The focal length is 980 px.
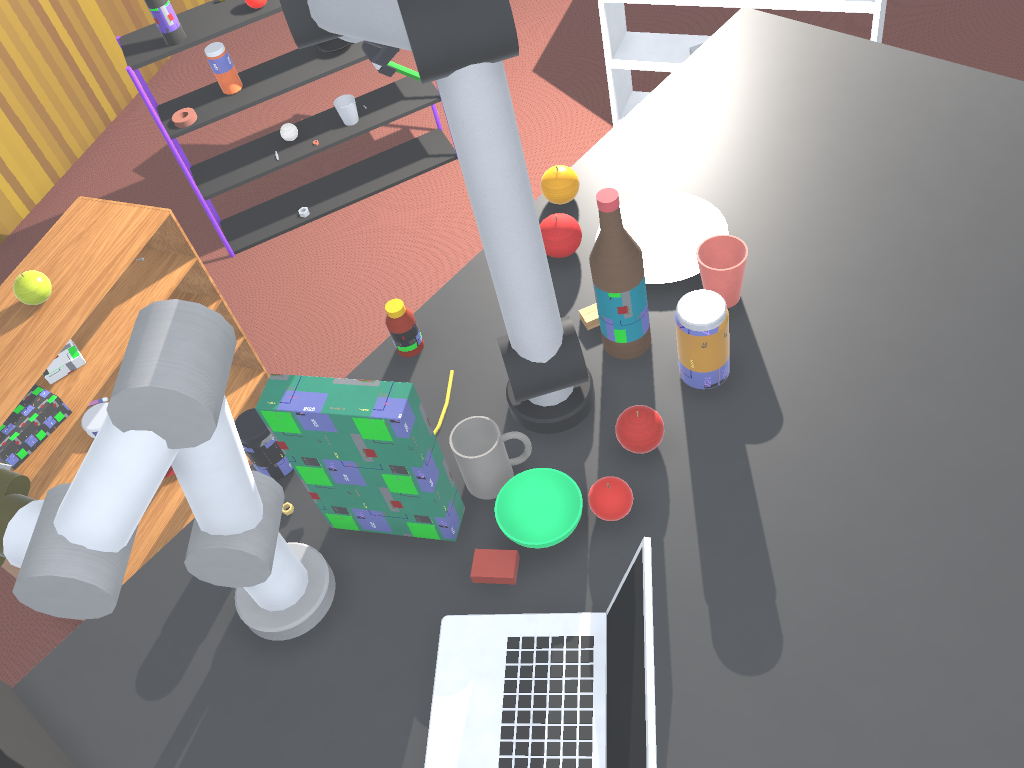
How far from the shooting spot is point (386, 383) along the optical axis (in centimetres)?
119.0

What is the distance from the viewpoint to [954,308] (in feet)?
4.828

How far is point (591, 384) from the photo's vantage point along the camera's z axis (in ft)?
4.804

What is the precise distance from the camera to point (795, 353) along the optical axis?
1.473 metres

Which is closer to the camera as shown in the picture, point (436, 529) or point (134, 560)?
point (436, 529)

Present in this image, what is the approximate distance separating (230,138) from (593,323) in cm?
262.4

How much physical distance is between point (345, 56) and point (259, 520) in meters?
2.192

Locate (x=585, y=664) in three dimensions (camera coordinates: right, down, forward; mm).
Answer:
(91, 349, 1221)

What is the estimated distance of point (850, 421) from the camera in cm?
138.3

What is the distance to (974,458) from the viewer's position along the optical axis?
4.306ft

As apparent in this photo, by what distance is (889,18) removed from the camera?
11.376ft

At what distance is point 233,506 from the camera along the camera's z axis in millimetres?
1126

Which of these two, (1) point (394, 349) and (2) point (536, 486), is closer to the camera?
(2) point (536, 486)

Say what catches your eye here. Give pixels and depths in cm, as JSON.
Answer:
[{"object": "block", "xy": [495, 566], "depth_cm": 131.8}, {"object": "plate", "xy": [670, 232], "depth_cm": 167.3}]

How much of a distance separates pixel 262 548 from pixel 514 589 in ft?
1.118

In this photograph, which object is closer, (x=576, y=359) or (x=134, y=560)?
(x=576, y=359)

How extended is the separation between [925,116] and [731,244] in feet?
1.713

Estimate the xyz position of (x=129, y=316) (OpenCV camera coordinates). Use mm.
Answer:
(-896, -158, 2301)
